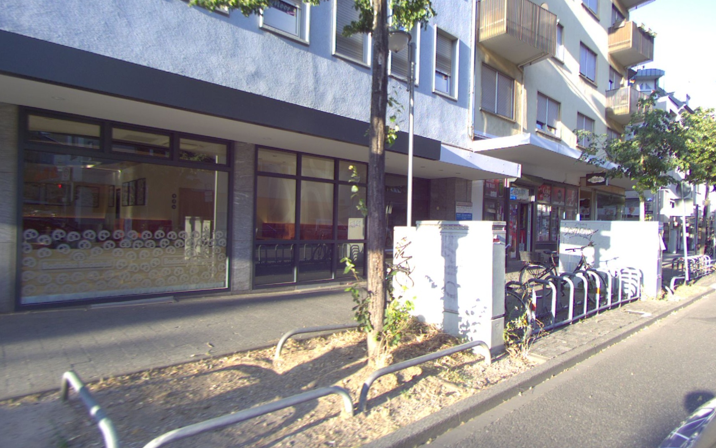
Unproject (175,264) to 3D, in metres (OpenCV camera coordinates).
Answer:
(-3.13, 0.68, 7.10)

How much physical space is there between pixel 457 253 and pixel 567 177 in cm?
1495

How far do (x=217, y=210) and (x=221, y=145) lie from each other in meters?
1.23

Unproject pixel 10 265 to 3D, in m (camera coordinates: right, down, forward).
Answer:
(-4.68, 0.54, 5.53)

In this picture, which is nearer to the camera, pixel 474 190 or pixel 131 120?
pixel 131 120

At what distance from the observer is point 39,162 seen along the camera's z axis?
41.8ft

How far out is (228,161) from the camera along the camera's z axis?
765cm

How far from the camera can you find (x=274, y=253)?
328 inches

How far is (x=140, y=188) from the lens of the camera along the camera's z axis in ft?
37.7

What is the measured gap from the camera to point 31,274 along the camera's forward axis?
5739mm

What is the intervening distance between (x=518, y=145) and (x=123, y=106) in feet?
34.8

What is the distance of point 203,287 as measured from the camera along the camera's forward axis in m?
7.35

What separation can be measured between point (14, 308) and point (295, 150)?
5254mm

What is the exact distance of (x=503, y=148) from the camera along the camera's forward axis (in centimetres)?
1317

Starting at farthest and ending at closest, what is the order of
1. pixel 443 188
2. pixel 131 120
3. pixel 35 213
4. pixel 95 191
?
pixel 95 191
pixel 35 213
pixel 443 188
pixel 131 120

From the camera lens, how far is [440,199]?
12.9 meters

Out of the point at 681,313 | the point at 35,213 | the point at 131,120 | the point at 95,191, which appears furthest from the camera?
the point at 95,191

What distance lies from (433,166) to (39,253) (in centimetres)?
843

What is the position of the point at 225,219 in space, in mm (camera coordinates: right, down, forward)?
(-2539, -76, 7957)

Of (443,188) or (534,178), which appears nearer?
(443,188)

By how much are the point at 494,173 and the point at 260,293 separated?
752cm

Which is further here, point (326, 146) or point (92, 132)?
point (92, 132)

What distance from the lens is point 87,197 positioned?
1502 centimetres
